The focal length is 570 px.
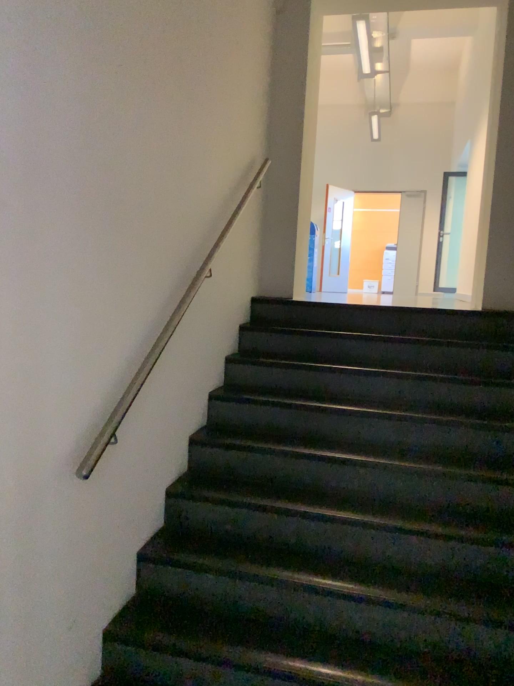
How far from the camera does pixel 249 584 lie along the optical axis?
219cm

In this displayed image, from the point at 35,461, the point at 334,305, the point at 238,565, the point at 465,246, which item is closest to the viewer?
the point at 35,461

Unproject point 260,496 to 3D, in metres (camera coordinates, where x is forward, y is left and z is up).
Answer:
(2.56, -0.02, -0.72)

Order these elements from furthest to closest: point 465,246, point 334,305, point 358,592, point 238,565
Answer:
1. point 465,246
2. point 334,305
3. point 238,565
4. point 358,592

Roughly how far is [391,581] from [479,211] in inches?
111

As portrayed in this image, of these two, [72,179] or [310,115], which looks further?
[310,115]

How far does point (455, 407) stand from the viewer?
2.89m

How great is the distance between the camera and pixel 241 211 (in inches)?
133

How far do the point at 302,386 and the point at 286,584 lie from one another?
118 centimetres

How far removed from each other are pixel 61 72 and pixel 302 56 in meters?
2.74

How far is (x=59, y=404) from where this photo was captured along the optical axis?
1.63m

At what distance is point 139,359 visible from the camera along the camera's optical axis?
7.02 ft

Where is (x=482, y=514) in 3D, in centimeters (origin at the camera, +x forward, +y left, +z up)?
(237, -94, -74)

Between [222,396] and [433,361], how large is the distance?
3.97ft

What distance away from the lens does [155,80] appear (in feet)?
6.86

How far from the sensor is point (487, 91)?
395 centimetres

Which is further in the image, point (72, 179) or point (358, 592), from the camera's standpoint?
point (358, 592)

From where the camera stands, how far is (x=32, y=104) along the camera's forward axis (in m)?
1.42

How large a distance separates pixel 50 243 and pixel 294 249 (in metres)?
2.78

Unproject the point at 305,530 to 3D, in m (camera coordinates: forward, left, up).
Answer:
(2.38, -0.21, -0.81)

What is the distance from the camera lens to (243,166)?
134 inches

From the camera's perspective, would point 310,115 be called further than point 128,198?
Yes

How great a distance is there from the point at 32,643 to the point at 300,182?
3.29 metres
